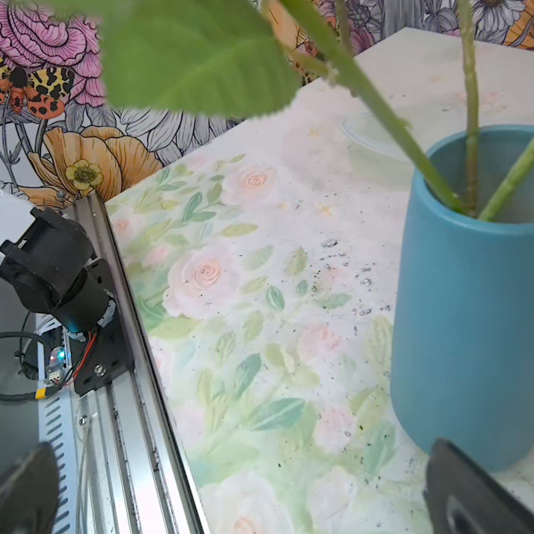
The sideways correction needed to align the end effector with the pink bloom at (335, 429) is 3.2 inches right.
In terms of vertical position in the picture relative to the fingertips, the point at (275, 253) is further up.
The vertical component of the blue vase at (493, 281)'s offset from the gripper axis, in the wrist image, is 0.3 inches up.
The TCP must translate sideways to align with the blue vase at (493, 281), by 4.1 inches right.
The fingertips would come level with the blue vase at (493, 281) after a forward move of 2.7 inches.
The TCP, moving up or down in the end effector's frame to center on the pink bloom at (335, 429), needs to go 7.2 inches down.
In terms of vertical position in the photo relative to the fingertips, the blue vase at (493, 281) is further up.
